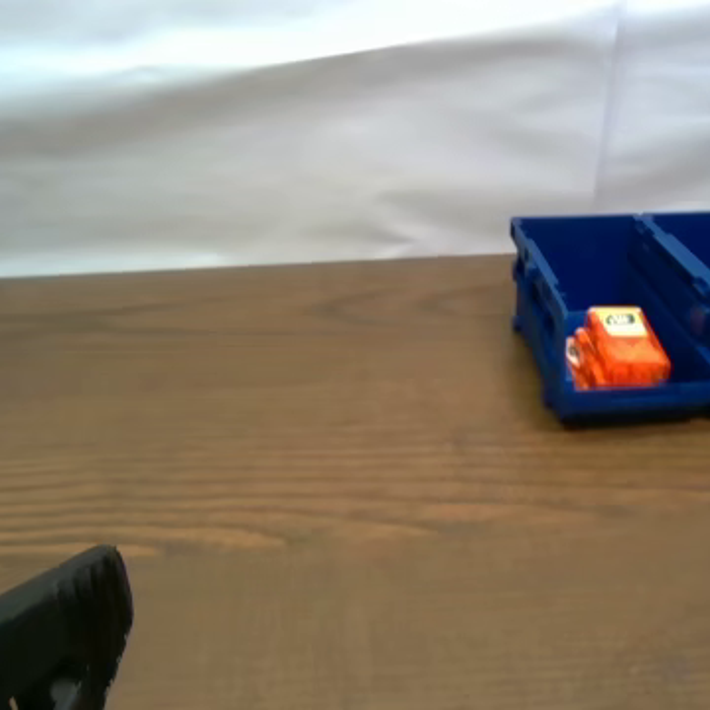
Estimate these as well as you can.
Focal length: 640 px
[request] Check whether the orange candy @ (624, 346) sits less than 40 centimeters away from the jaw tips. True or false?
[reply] true
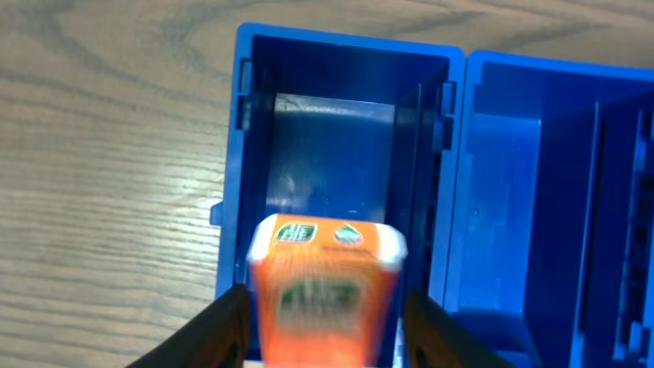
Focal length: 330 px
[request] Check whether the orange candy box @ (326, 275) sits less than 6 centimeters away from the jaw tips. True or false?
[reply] true
